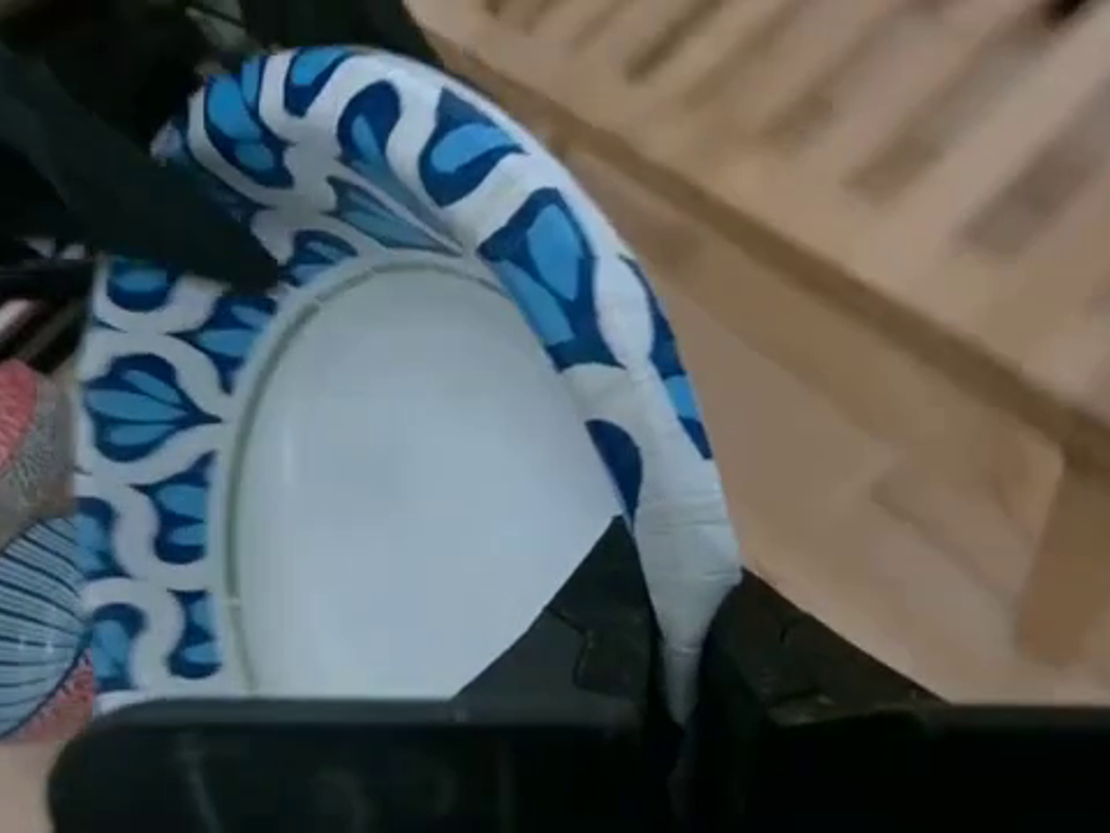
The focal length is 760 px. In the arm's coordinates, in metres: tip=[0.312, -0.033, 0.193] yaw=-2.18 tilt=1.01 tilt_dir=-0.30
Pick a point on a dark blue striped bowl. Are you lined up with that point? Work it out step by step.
Dark blue striped bowl: at (15, 683)
Spot straight below the gripper: (725, 618)
Offset right in the picture ≈ -0.418 m
Offset up in the picture ≈ 0.057 m (measured parallel to the ground, though from here the point appears below the landing spot)
Picture right, in the arm's axes = (cos(yaw), sin(yaw)) = (cos(-2.18), sin(-2.18)) = (-0.572, -0.820)
Picture up, in the arm's axes = (-sin(yaw), cos(yaw)) = (0.820, -0.572)
Move = offset right × picture right + offset up × picture up = -0.418 × (-0.572, -0.820) + 0.057 × (0.820, -0.572) = (0.286, 0.310) m
New position = tip + move = (0.312, -0.033) + (0.286, 0.310) = (0.598, 0.277) m
Distance to move = √(0.286² + 0.310²) = 0.422 m
Lined up (within 0.02 m)? 0.422 ≥ 0.02, so no
